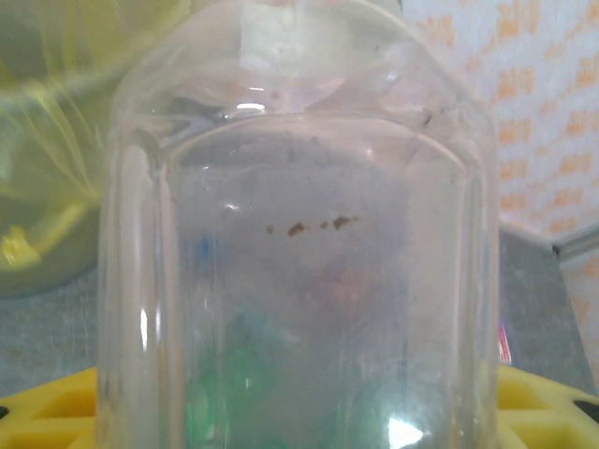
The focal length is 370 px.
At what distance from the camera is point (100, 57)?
32.3 cm

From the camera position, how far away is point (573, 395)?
63 mm

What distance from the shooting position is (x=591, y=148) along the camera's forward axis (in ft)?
1.937

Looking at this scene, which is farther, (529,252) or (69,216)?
(529,252)

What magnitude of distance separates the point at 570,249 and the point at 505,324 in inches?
12.65

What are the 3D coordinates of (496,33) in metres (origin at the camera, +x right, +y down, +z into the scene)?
(0.256, -0.244, 0.463)

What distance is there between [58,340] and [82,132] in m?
0.266

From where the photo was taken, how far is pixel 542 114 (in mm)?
551

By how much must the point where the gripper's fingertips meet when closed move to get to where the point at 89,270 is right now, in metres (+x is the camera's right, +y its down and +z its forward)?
(-0.215, 0.013, 0.287)

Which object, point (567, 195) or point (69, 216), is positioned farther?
point (567, 195)

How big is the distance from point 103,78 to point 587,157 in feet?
2.387

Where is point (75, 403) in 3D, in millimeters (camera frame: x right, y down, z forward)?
(-41, 33, 67)

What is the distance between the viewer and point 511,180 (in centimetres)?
67.3

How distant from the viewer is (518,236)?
2.431ft

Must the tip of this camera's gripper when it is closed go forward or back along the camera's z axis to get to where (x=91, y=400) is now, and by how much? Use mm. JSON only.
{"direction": "back", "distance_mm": 22}

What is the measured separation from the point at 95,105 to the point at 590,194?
0.819 m

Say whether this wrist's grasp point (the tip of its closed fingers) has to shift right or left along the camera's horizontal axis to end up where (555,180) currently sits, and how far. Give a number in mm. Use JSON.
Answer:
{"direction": "right", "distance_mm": 470}

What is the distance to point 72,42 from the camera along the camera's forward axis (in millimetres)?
327

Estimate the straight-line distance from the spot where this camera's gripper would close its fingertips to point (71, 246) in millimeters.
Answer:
286

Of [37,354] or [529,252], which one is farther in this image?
[529,252]

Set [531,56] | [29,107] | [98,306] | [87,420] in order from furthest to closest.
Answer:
[531,56], [98,306], [29,107], [87,420]

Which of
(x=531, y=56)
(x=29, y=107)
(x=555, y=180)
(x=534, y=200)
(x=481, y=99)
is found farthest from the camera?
(x=534, y=200)

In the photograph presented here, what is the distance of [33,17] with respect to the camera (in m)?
0.316

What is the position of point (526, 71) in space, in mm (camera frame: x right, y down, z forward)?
(318, -211, 500)

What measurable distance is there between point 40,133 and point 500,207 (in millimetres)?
785

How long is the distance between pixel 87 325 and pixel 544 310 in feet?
2.385

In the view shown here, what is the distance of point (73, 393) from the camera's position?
6.8 centimetres
